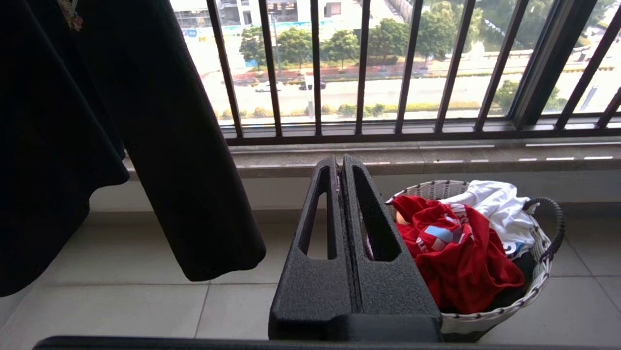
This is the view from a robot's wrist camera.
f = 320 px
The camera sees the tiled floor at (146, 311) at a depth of 93.9 cm.
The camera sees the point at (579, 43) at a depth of 85.1 cm.
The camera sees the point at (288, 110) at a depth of 99.7 cm.
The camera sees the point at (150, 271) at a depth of 103.8 cm.
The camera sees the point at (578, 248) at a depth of 101.8 cm.
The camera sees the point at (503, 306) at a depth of 58.7 cm.
